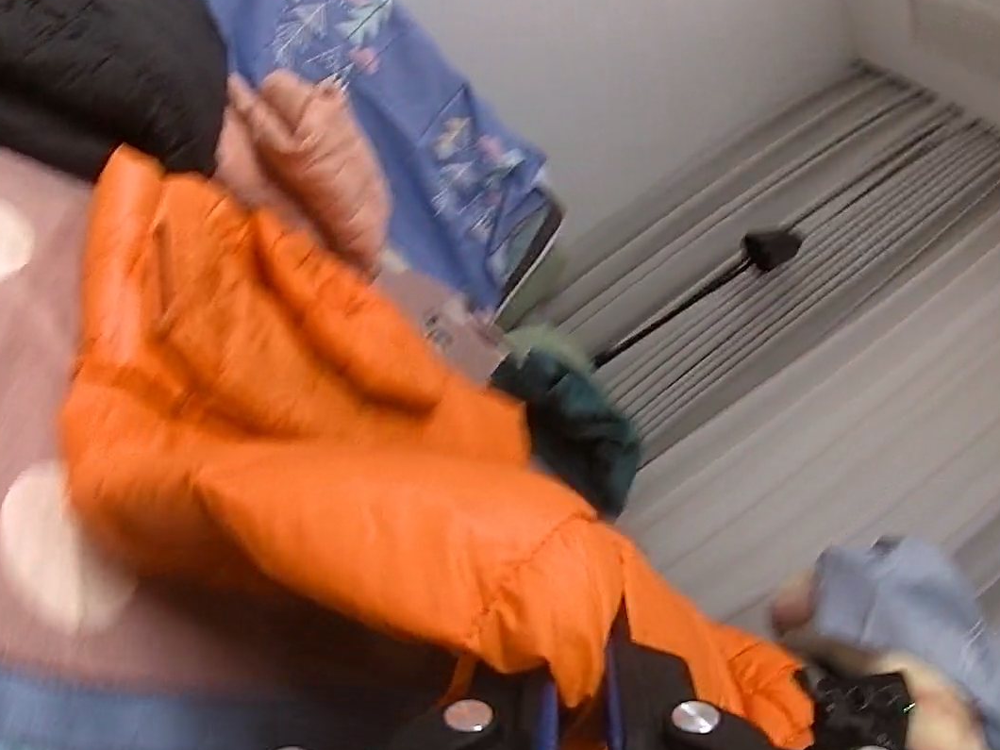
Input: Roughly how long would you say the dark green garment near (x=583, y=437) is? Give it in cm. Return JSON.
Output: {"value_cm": 28}
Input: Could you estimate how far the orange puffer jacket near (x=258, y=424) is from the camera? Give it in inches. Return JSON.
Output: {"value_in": 11}
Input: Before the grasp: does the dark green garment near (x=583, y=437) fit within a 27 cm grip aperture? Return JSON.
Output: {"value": true}
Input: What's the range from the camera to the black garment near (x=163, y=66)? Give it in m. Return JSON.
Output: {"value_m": 0.28}
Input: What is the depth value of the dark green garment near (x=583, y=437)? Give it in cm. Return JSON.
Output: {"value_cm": 81}
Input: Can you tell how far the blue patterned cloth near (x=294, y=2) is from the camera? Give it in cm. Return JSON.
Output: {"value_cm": 89}
